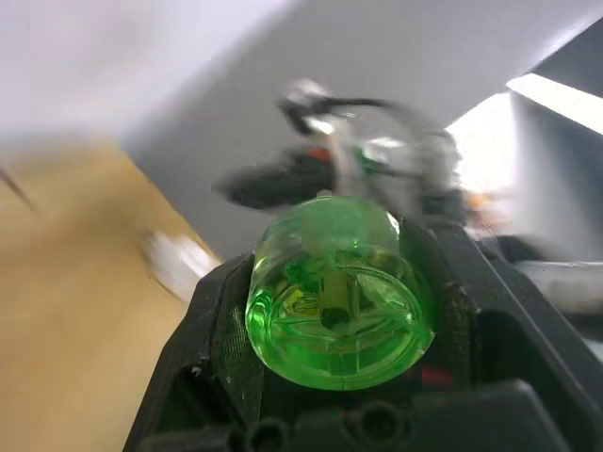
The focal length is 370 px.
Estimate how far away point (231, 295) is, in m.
0.084
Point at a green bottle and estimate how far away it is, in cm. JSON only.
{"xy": [340, 314], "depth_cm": 9.0}
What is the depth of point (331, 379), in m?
0.094
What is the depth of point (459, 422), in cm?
5.2
